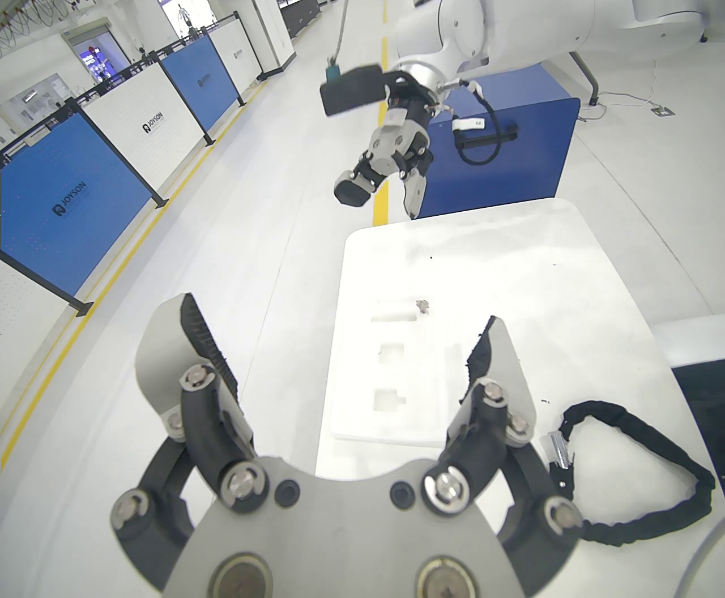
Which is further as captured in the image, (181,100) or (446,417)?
(181,100)

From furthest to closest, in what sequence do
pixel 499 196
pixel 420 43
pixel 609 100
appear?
pixel 609 100
pixel 499 196
pixel 420 43

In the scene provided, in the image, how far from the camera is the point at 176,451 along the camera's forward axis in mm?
78

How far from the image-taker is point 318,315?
4.795ft

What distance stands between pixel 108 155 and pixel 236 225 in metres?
1.562

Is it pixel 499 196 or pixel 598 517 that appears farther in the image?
pixel 499 196

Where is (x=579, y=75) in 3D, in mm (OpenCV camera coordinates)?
(2067, -2034, 2169)

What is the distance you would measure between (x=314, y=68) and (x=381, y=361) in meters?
5.811

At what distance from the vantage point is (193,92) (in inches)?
136.31

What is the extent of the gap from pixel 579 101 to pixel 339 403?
82.8 centimetres

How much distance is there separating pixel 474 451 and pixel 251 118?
4889 millimetres

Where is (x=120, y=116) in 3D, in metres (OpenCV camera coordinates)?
(-2.281, -1.891, 2.535)

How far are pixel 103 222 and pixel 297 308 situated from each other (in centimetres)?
228.3

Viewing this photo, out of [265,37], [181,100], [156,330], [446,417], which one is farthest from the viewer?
[265,37]

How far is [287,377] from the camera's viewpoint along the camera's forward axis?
4.275 ft

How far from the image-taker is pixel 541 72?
66.5 cm

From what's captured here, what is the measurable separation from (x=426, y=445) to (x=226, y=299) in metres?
1.623

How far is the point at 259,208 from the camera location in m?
2.286

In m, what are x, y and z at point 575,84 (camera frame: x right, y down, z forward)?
(1.933, -1.857, 2.088)

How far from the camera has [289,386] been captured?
4.174 feet

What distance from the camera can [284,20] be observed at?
17.172ft

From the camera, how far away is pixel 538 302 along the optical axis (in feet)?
1.754

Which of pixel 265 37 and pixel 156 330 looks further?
pixel 265 37
